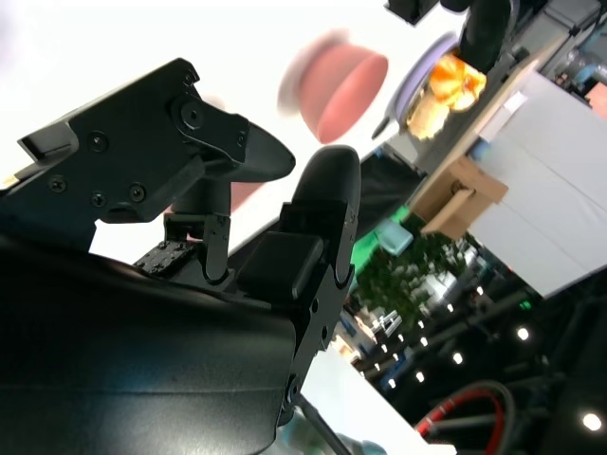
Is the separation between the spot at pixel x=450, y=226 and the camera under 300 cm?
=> Yes.
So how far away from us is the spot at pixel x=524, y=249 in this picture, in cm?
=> 225.9 cm.
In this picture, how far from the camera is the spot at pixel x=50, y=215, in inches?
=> 2.5 in.
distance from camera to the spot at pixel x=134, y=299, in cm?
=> 6.3 cm.
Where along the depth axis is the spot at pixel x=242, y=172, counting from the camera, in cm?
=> 10.4 cm.
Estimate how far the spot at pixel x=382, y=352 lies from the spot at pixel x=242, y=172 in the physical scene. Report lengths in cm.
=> 572.0 cm.
